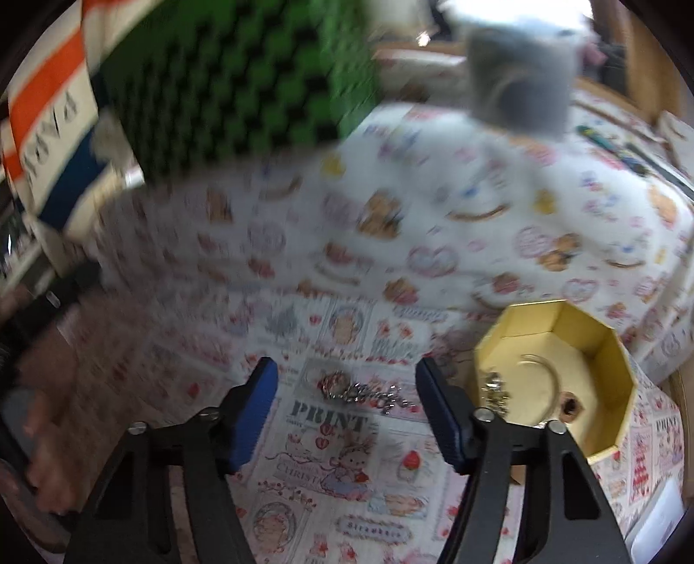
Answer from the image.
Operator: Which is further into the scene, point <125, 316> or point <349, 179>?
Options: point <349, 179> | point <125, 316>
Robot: point <125, 316>
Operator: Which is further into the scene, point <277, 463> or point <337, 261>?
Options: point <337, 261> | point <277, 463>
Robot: point <337, 261>
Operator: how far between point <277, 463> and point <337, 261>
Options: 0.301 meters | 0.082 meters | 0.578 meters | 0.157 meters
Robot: 0.157 meters
